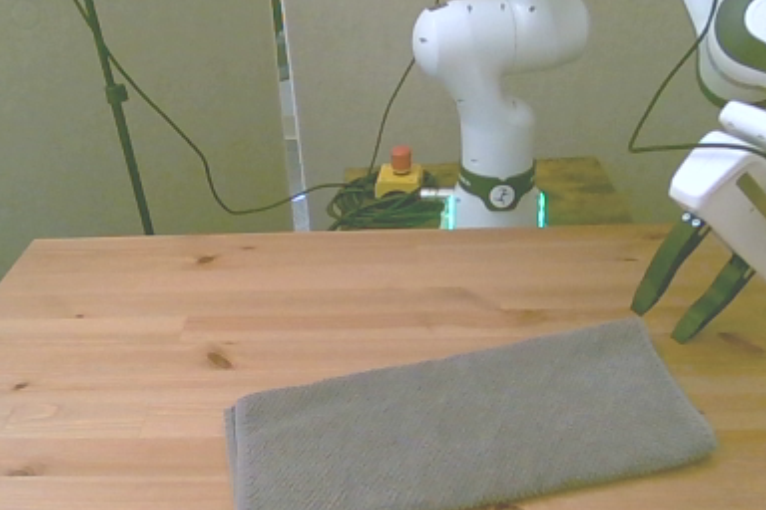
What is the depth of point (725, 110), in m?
0.691
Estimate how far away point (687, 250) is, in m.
0.702
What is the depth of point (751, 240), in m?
0.728
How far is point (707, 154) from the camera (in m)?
0.673
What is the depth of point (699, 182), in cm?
66.7
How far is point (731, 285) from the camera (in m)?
0.763
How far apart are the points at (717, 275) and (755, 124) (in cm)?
17.0
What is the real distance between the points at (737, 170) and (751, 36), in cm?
12.4
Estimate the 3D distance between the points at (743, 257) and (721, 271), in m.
0.026
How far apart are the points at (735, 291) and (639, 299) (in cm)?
11.7
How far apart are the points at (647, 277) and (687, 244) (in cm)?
4.7
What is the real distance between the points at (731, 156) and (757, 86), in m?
0.127
